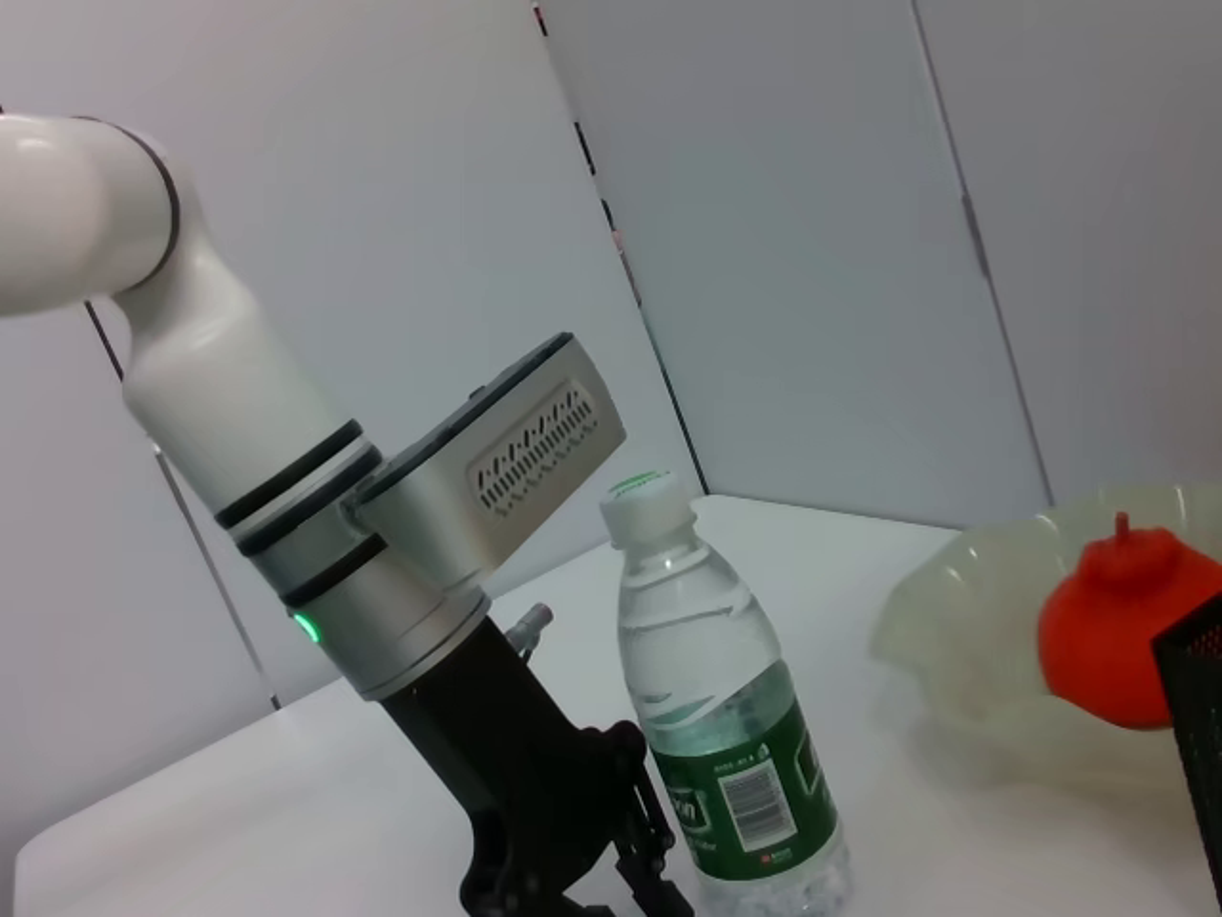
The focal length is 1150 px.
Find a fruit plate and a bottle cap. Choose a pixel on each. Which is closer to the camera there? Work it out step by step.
Fruit plate: pixel (957, 625), depth ≈ 55.0 cm
Bottle cap: pixel (646, 507), depth ≈ 41.3 cm
Comparison: 41.3 < 55.0
Closer: bottle cap
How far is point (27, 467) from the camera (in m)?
0.81
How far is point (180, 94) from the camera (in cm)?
83.3
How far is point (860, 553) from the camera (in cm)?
77.8
